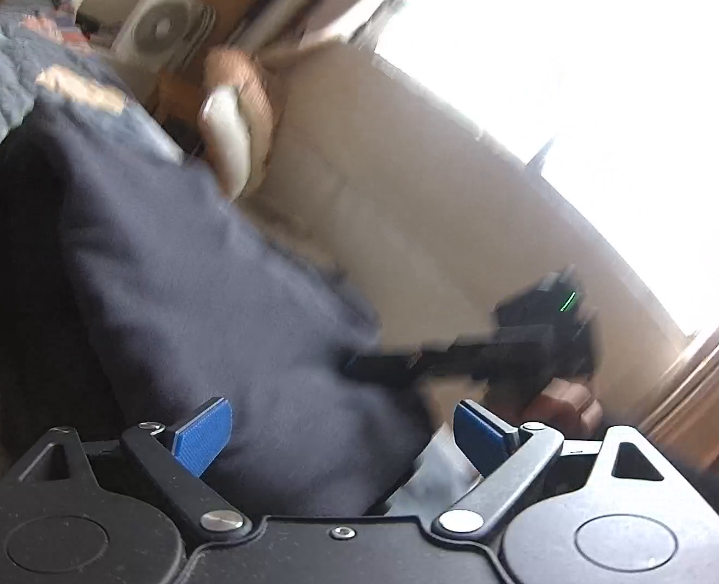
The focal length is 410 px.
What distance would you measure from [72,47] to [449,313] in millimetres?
1273

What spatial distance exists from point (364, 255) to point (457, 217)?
30.1cm

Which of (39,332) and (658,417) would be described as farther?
(658,417)

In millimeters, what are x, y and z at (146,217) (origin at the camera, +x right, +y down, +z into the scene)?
(-124, -45, 214)

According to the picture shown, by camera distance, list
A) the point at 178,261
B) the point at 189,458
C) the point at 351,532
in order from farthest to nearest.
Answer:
the point at 178,261 → the point at 189,458 → the point at 351,532

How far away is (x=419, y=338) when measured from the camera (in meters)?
1.184

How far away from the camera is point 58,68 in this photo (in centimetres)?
53.8

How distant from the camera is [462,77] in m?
1.245

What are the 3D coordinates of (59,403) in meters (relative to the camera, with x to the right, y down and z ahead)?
(-0.142, 0.052, 0.150)

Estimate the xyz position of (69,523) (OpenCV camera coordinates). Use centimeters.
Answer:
(-4.9, 3.9, 4.8)

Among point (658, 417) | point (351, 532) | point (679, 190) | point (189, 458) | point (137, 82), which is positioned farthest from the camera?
point (137, 82)

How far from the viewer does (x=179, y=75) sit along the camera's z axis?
134.4 centimetres

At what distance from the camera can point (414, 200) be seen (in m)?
1.184

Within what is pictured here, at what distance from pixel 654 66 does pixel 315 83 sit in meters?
1.188

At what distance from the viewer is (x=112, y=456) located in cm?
7.7

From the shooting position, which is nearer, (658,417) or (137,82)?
(658,417)

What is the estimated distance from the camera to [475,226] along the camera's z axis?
112.4cm

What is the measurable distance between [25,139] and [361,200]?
109.4 centimetres

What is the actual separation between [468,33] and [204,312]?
57.93 inches

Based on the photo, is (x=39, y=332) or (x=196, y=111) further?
(x=196, y=111)

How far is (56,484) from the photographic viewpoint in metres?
0.057

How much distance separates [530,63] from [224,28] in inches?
46.27

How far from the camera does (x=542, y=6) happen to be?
109.4cm
